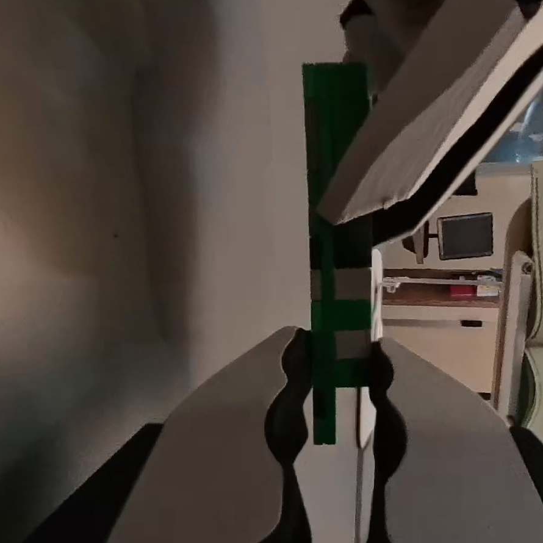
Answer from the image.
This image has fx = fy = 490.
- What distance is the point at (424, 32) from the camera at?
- 11.0 cm
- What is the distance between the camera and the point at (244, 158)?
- 20.4 cm
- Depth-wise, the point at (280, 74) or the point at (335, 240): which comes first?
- the point at (335, 240)
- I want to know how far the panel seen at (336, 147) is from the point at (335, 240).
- 2.2 cm
